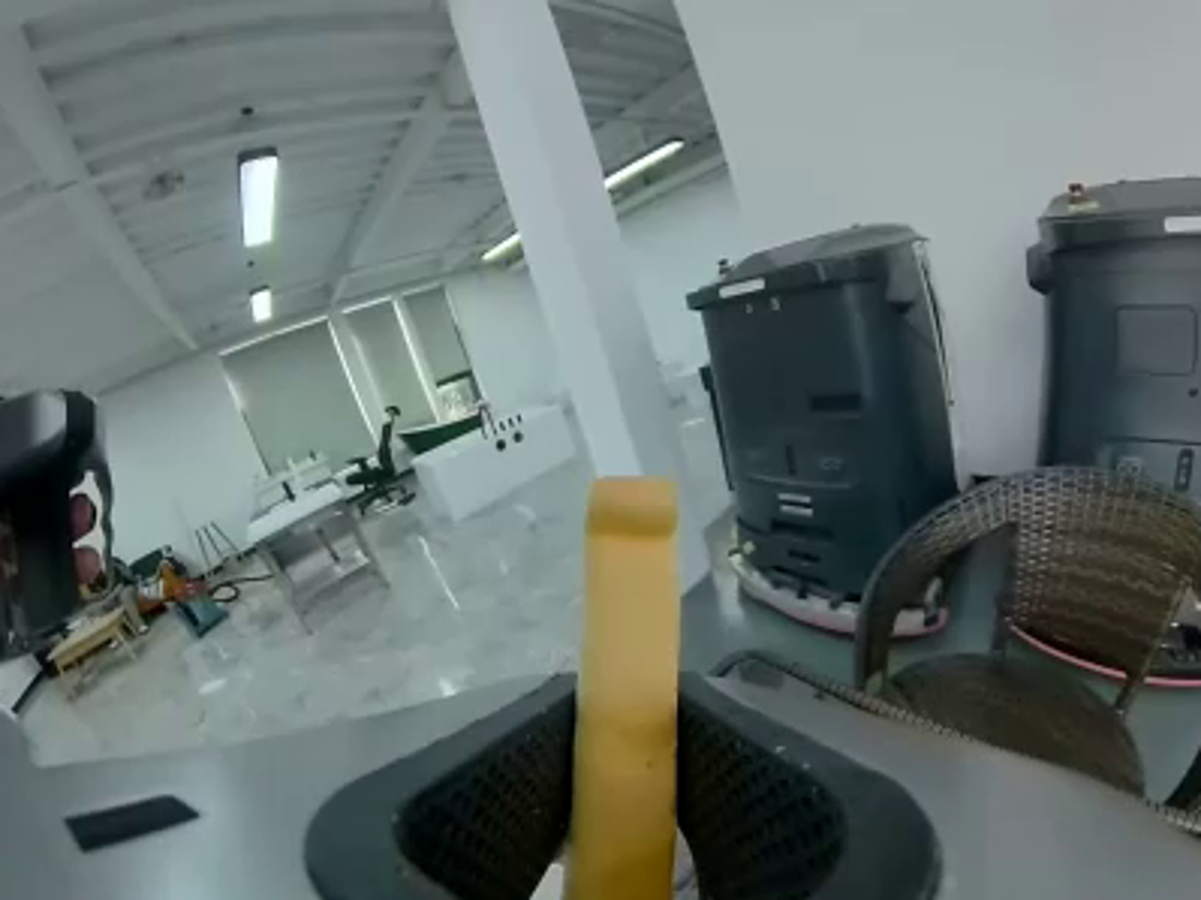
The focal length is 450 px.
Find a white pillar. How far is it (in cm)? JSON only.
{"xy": [555, 203], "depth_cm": 116.5}
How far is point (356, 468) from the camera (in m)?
5.202
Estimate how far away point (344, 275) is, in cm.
417.6
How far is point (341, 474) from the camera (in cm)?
515.8
